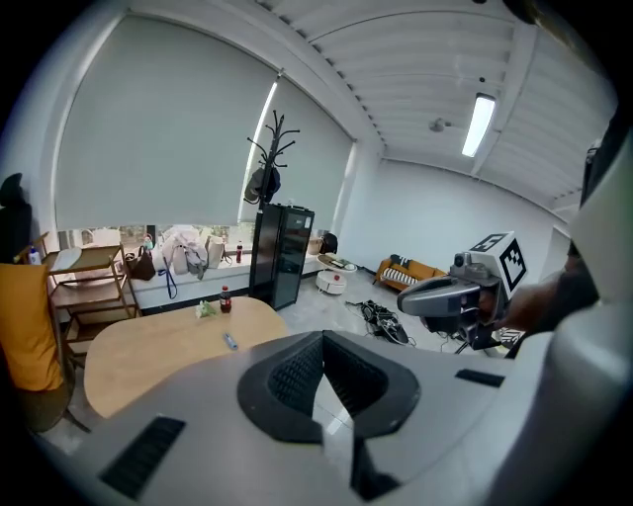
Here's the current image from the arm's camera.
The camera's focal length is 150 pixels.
The scene depth at pixel [439, 190] is 242 centimeters.
Pixel [439, 190] and pixel [247, 169] sit about 340 centimeters from each other.
Measured from the camera, pixel [197, 335] is 53 centimeters away.
Comparing how far pixel [402, 332] and pixel [356, 177] are from the camera, the farther is pixel [356, 177].
Pixel [447, 208] lies at roughly 239 centimeters from the camera.
A string stretched from pixel [356, 177] to pixel [197, 335] would measure 289 centimeters.
From the viewpoint of this photo, pixel [441, 207] is 245 centimeters away.
